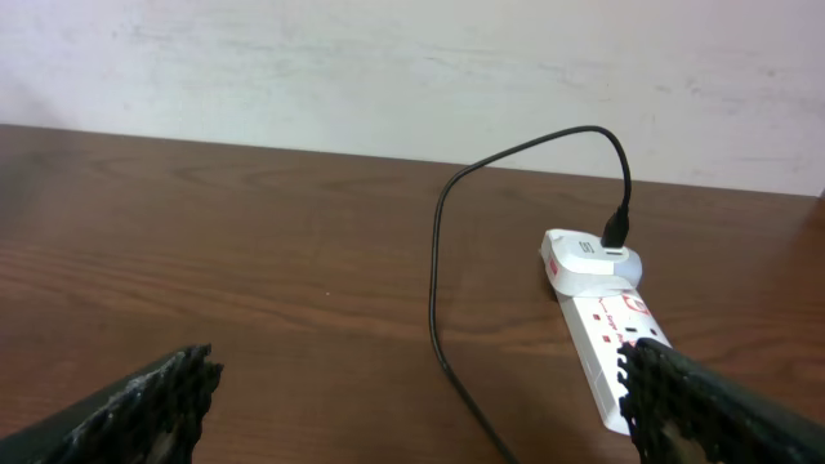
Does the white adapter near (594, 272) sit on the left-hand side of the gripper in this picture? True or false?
false
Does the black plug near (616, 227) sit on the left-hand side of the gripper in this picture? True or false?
false
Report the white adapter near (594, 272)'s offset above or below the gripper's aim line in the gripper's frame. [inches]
In the tool frame, the vertical correction needed to align with the white adapter near (594, 272) is 3.6 inches down.
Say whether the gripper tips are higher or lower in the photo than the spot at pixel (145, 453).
The gripper tips are higher in the photo.
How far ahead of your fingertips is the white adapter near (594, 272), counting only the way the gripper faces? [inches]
The approach depth from the fingertips to the white adapter near (594, 272) is about 8.2 inches.
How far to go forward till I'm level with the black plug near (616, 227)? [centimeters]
Looking down the gripper's axis, the fingertips are behind the black plug near (616, 227) by 23.7 centimeters.
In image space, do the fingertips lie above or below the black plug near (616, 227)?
In the frame, the fingertips are below the black plug near (616, 227).
